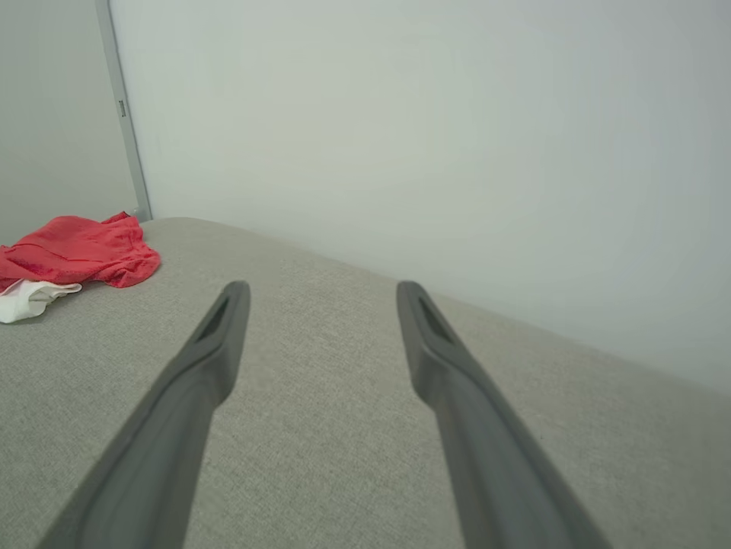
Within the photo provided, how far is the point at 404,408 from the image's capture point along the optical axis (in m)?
0.30

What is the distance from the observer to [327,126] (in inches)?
24.28

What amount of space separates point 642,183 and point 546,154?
0.11 metres

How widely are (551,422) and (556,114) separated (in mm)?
361

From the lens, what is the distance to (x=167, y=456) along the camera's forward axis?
0.06 m

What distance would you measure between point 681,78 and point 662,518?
41.9 cm

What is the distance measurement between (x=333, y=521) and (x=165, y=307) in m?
0.28

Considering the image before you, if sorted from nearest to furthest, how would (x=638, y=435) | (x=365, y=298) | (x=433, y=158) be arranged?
(x=638, y=435) → (x=365, y=298) → (x=433, y=158)

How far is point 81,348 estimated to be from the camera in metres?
0.31

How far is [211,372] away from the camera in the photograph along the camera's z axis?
0.08 meters

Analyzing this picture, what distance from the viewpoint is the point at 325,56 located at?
57.2 centimetres

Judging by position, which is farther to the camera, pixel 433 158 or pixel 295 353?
pixel 433 158

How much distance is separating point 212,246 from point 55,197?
549 millimetres

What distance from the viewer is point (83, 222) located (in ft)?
1.55

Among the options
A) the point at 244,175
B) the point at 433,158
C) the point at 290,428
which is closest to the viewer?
the point at 290,428

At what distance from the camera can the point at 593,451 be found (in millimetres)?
283

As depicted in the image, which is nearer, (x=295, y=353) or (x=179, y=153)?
(x=295, y=353)

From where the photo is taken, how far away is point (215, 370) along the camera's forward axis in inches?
3.04

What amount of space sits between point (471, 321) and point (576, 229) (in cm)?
21.1

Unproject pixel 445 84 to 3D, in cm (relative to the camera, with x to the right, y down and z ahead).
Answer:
(10.8, -25.8, 51.2)

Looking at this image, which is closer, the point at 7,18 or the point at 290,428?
the point at 290,428

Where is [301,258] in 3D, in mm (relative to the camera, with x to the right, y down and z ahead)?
(-91, -23, 521)

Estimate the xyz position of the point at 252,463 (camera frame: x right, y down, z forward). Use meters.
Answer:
(-0.076, 0.128, 0.242)
